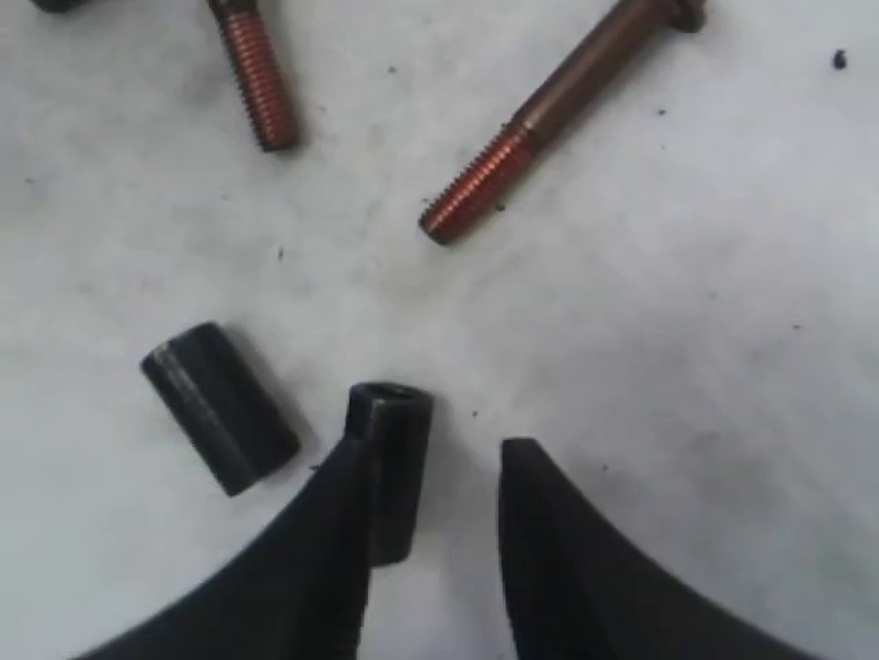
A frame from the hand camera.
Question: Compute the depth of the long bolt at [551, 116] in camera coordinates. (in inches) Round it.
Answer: ~5 inches

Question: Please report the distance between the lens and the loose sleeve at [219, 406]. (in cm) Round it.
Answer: ~14 centimeters

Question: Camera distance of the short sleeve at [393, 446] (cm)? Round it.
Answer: ~14 centimeters

